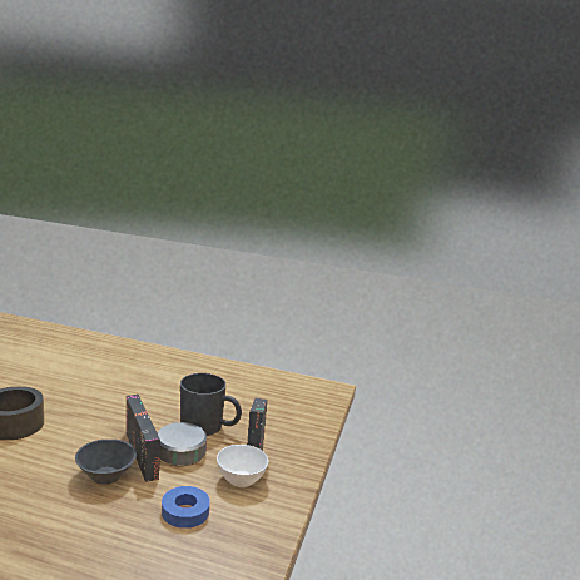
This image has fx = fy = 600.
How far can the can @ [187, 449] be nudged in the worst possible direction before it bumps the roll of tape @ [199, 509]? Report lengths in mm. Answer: 72 mm.
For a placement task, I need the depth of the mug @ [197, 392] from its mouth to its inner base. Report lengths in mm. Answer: 82 mm.
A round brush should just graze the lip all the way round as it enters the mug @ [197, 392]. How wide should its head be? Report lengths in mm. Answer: 76 mm.
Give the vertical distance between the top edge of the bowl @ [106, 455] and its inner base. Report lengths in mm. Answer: 35 mm.
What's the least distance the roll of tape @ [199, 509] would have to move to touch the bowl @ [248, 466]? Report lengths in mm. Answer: 43 mm.
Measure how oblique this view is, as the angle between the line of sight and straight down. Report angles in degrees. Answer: 72°.
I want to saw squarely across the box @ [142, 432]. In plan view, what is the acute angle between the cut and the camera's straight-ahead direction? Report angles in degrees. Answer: 64°.
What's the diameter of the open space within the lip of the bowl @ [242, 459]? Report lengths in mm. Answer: 78 mm.
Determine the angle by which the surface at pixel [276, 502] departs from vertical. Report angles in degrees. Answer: 90°.
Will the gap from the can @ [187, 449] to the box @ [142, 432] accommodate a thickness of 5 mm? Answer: Yes.
